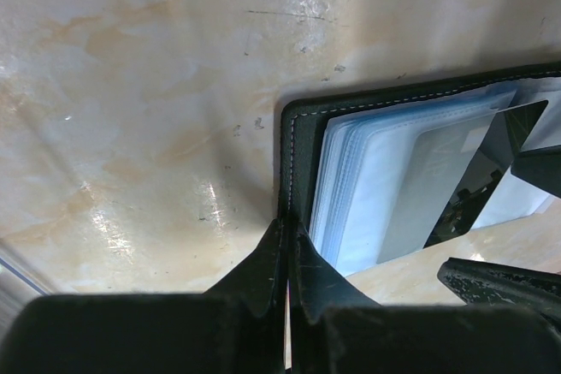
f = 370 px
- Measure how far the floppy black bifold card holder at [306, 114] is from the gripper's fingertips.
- 5.7 cm.
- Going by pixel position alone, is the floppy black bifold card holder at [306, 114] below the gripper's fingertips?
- No.
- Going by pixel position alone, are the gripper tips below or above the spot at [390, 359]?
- Above.
